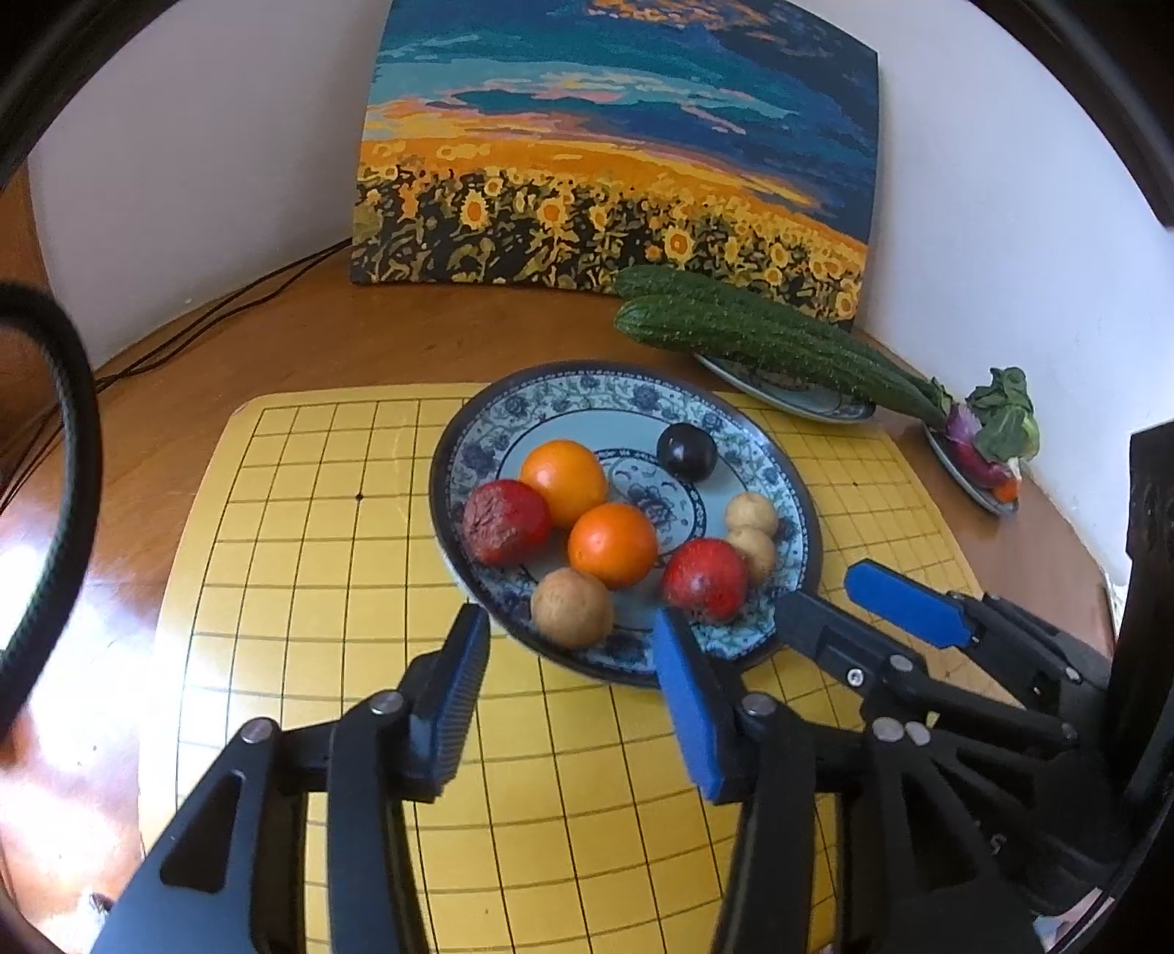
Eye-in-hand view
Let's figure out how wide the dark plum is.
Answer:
30 mm.
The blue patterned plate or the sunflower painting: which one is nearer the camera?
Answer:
The blue patterned plate.
